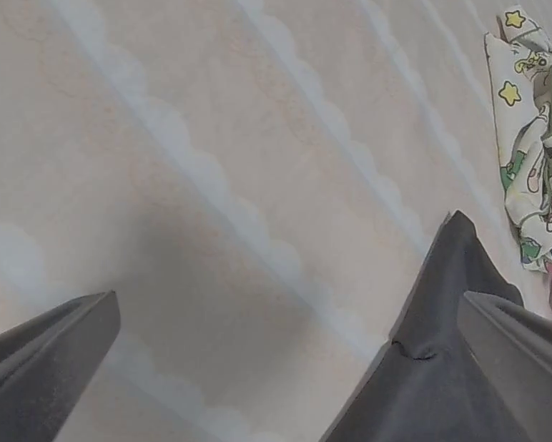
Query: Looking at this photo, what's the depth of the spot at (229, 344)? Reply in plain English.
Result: Maybe 0.168 m.
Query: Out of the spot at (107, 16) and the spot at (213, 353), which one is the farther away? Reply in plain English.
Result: I'd go with the spot at (213, 353).
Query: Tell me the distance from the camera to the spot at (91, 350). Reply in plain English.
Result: That's 0.090 m.
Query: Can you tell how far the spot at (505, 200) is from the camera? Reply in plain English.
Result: Close to 0.312 m.
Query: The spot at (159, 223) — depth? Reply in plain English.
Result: About 0.149 m.
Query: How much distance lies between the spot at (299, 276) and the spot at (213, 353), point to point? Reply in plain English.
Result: About 0.055 m apart.
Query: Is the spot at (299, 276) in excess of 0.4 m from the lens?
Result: nope
